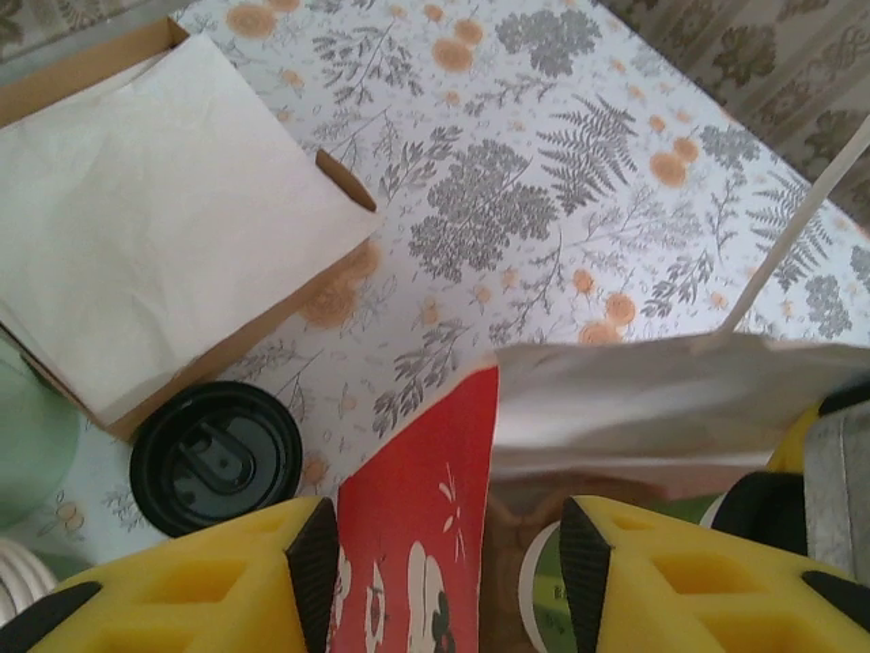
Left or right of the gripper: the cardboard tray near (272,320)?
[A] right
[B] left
B
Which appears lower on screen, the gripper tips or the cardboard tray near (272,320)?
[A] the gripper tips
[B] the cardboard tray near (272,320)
A
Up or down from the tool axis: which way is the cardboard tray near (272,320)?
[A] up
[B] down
B
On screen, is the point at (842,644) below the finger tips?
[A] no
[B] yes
B
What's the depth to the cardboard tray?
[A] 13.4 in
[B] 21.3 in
A
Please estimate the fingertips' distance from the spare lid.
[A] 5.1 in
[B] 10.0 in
B
